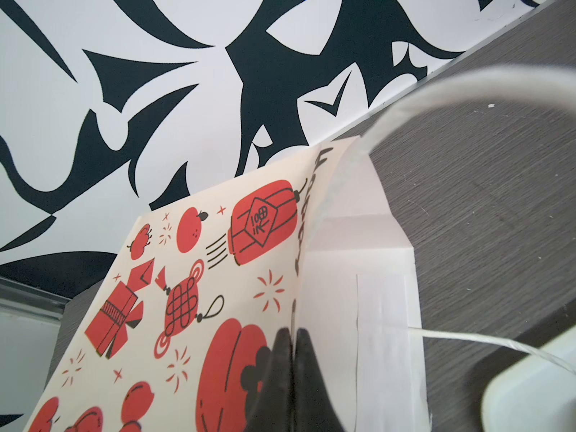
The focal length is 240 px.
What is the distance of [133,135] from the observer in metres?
0.326

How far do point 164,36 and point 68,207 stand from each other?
0.890ft

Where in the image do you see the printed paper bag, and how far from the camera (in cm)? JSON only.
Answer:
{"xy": [198, 283], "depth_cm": 16.7}

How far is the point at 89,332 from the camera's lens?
0.694ft

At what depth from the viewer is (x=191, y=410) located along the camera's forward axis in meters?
0.117

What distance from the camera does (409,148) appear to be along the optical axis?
32.9 centimetres

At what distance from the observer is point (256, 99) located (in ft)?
1.150

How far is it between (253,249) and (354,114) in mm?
357

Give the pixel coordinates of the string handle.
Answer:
(479, 84)

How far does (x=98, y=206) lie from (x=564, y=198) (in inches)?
22.76

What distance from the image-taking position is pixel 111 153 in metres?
0.331

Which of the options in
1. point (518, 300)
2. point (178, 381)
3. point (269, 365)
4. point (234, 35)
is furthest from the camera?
point (234, 35)

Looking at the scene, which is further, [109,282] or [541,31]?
[541,31]

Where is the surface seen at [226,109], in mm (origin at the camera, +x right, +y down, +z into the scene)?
(-89, -145, 346)

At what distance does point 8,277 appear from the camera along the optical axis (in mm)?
397

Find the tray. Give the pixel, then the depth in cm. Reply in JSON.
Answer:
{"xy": [554, 374], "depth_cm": 17.6}

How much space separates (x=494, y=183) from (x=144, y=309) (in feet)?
1.186

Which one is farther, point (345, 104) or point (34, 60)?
point (345, 104)

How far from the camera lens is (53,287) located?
44.1cm

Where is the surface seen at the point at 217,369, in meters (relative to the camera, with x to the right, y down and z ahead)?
(-0.034, 0.069, 0.120)
